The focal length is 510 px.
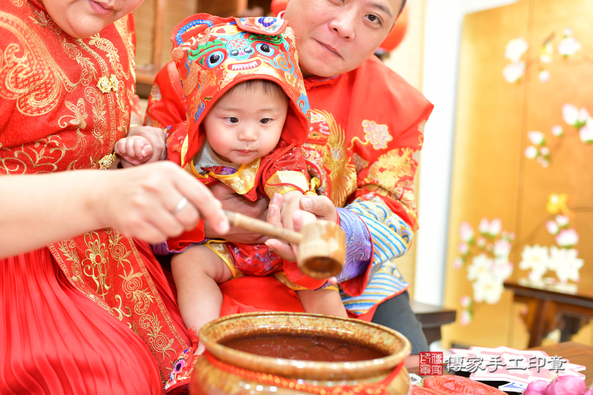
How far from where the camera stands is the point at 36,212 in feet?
1.76

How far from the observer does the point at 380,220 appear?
1.14m

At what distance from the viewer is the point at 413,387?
0.75 meters

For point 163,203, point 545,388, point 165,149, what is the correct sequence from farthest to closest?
1. point 165,149
2. point 545,388
3. point 163,203

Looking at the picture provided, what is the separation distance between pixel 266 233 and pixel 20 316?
438mm

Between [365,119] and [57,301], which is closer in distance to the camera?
[57,301]

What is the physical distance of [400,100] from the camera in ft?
4.27

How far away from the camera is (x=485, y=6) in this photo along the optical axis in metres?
3.40

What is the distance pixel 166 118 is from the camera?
1.22 m

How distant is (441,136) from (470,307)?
1161 mm

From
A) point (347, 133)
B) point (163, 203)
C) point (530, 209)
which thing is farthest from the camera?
point (530, 209)

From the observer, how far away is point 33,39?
0.78 m

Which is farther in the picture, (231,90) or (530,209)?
(530,209)

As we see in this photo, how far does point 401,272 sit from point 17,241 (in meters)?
2.43

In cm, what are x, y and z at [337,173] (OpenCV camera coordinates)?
(10, -6, 125)

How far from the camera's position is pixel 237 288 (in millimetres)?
1062

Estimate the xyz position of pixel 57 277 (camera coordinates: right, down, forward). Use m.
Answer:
(-0.38, 0.13, 0.82)

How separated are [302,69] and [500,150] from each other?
236 centimetres

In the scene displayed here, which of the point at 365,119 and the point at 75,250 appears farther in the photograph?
the point at 365,119

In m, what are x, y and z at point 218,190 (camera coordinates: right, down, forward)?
(-0.16, -0.01, 1.07)

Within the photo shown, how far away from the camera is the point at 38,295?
0.76 m

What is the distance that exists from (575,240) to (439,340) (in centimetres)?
110

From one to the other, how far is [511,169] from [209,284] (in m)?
2.63
